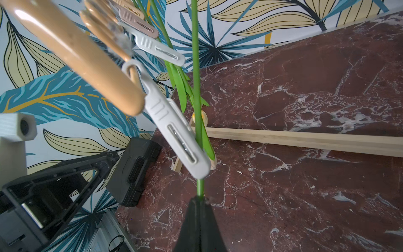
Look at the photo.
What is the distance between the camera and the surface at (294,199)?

Somewhere near 10.7 inches.

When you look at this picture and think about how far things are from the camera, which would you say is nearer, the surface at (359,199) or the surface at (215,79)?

That would be the surface at (359,199).

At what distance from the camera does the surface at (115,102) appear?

The depth is 2.5 inches.

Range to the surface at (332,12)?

The surface at (332,12) sits about 15.0 inches away.

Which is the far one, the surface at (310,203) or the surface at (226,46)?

The surface at (226,46).

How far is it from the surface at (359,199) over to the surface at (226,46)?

It comes to 22.3 inches.

